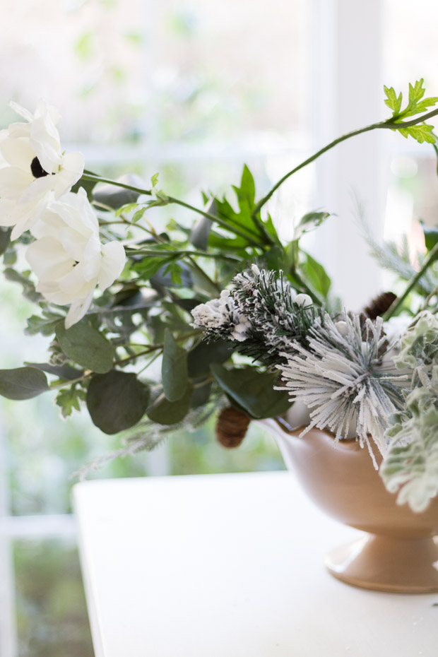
### How wide is the white anemone bloom near (73, 254), so I know how far to open the claw? Give it in metres.
Roughly 0.091 meters.

### how wide would u say the small pine cone near (232, 427) is
Give it in metres.
Roughly 0.028 meters.

### Tell which is farther away: the small pine cone near (232, 427) or the snow-dusted pine needle near (345, 378).
The small pine cone.

